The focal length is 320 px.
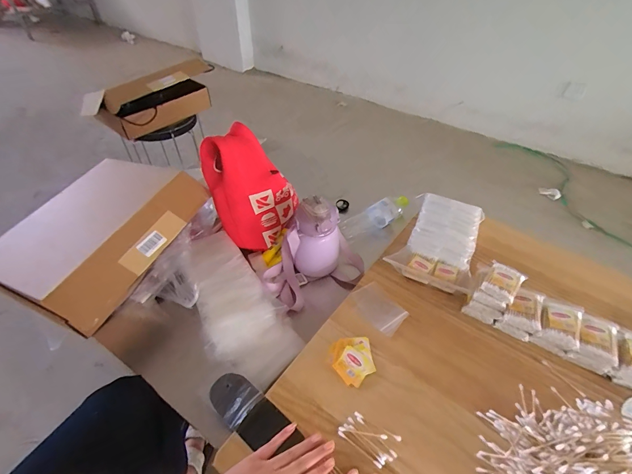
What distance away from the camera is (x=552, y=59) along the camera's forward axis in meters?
1.924

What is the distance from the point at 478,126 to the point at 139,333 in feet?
7.983

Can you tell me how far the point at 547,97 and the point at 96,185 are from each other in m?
2.396

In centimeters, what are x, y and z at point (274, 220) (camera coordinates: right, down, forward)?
(-9.5, -3.9, 74.6)

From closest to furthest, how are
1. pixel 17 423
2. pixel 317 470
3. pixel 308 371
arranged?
pixel 317 470 → pixel 308 371 → pixel 17 423

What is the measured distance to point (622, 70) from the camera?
1.796 meters

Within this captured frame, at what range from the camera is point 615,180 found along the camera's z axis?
1828 mm

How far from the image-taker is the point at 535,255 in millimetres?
768

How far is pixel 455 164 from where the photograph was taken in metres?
2.090

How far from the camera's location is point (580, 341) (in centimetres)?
54.0

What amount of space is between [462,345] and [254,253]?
477mm

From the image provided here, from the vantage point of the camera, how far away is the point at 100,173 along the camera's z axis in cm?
73.1

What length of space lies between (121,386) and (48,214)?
15.39 inches

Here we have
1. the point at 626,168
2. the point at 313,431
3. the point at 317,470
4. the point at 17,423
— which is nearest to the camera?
the point at 317,470

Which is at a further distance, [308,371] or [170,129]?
[170,129]

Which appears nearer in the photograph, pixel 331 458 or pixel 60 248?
pixel 331 458

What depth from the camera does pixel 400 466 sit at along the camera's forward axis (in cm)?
45.5

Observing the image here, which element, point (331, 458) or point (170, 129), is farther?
point (170, 129)

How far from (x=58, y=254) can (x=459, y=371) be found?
83.4cm

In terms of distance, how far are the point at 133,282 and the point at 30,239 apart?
27.4 cm

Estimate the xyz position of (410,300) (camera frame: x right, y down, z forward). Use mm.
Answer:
(186, 125, 637)

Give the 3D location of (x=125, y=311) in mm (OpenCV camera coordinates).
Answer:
(-394, 154, 670)

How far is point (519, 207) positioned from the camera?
72.63 inches
